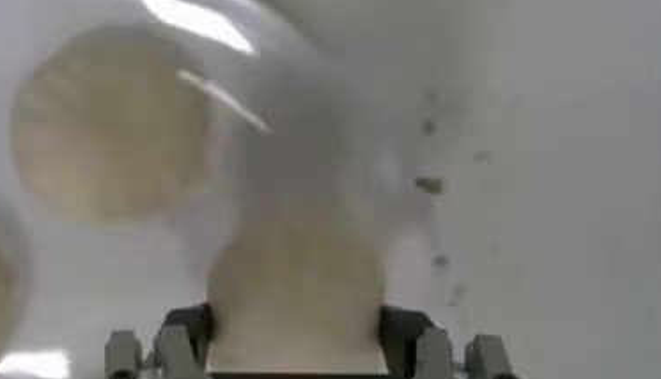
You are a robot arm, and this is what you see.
What depth would a depth sensor at the camera report for the spot at pixel (x=637, y=30) (cm)?
Approx. 34.3 centimetres
Compute the depth of the spot at pixel (x=552, y=305) in camera coordinates. Measure in cm.
Approx. 36.4 centimetres
Depth to the spot at pixel (x=541, y=231), please. Measure in cm.
Approx. 36.7 centimetres
Has the spot at pixel (x=592, y=154) got more than 20 centimetres of space between it and the camera?
Yes
Depth reading at the spot at pixel (x=583, y=197) (cm)?
Approx. 36.2 centimetres
Estimate depth: the spot at pixel (x=562, y=177). Measure in cm.
Approx. 36.6 centimetres
Give me the depth of the spot at pixel (x=525, y=176). Measure in cm.
Approx. 36.9 centimetres
What's the as-the-crow-flies distance from the spot at pixel (x=637, y=30) to the spot at pixel (x=562, y=177) (cm)?
Approx. 9.1 centimetres
